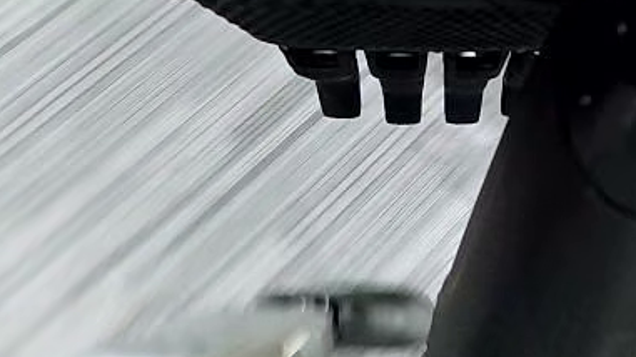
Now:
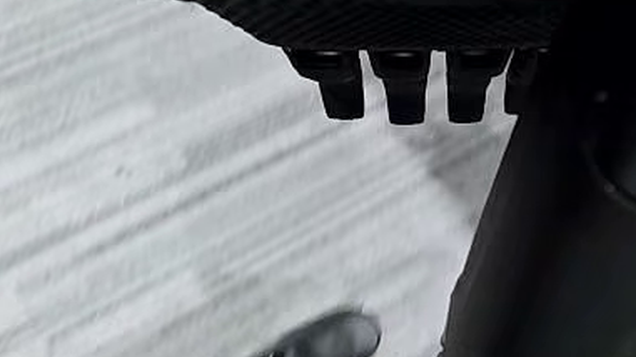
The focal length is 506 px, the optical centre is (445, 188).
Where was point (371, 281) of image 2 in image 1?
[424, 200]
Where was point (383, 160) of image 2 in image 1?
hidden
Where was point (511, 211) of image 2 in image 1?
on the gripper
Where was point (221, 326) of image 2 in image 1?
[294, 278]
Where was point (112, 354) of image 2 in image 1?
[201, 330]
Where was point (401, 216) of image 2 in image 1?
[435, 132]
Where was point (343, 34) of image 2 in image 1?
on the gripper
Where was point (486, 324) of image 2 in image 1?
on the gripper
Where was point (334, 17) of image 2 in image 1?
on the gripper
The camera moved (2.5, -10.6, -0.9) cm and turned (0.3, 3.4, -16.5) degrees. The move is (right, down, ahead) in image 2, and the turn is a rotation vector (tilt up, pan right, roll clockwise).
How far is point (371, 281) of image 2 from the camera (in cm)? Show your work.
In image 1: (424, 200)
Lens distortion: small
Without the rotation = (424, 200) rotated by (-0.3, -3.4, 16.5) degrees = (391, 192)
Shift in y = 192 − 281 = -89 px
Pixels from centre = 192 − 188 = 4 px
Depth = (focal length × move down − pixels from centre × move ahead) / shift = (506 × (-10.6) − 4 × (-0.9)) / (-89) = (-5363.6 − (-3.6)) / (-89) = -5360 / (-89) = 60.2 cm
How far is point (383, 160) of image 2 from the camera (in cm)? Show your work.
In image 1: hidden, so can't triangulate
Depth ≈ 63.6 cm
